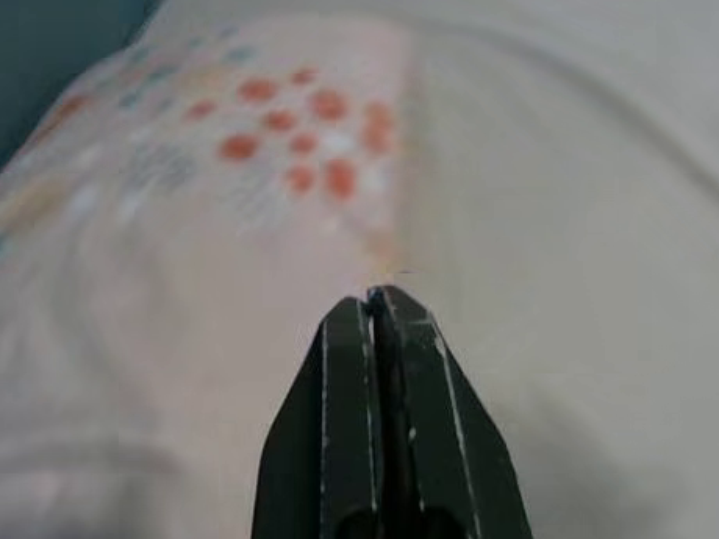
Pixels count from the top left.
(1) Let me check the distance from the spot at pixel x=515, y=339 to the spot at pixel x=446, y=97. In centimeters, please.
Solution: About 30.8 cm.
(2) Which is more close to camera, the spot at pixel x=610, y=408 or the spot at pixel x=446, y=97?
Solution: The spot at pixel x=610, y=408.
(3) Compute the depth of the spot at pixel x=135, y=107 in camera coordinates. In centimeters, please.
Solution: It's roughly 50.2 cm from the lens.
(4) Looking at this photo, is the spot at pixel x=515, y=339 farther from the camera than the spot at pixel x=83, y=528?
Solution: yep
